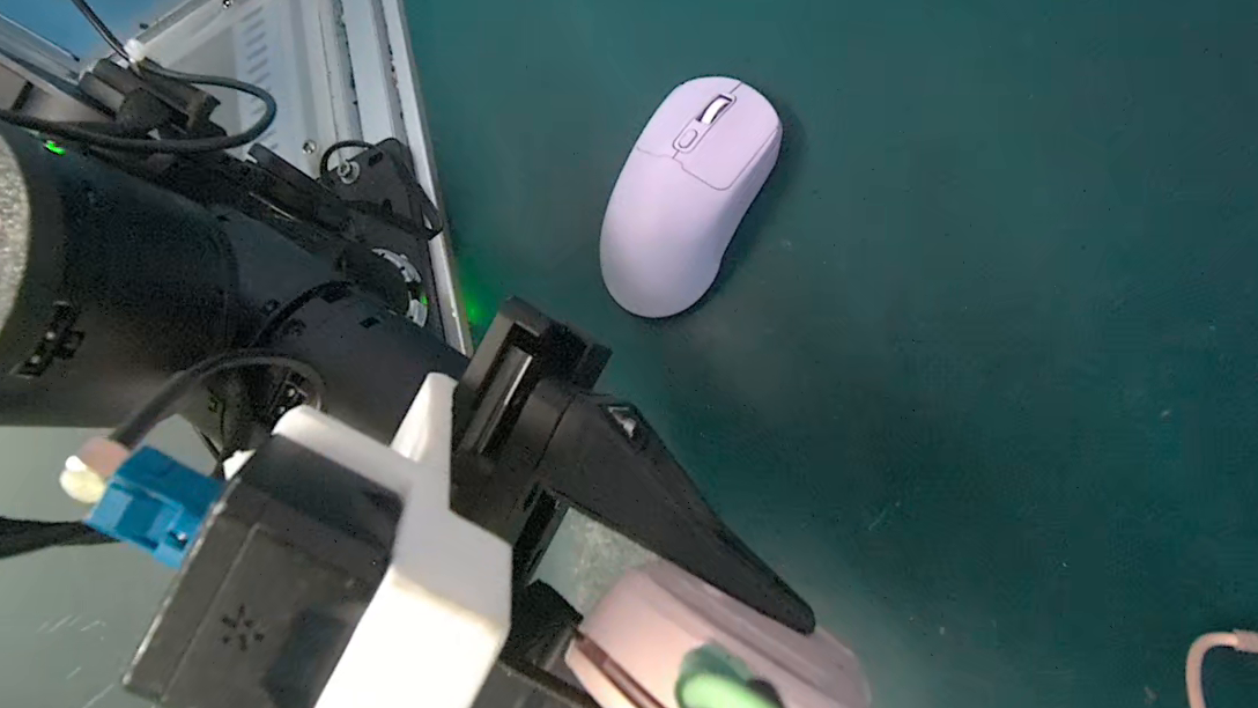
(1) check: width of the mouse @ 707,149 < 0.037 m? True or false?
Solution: False.
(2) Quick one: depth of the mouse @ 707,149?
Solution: 0.351 m.
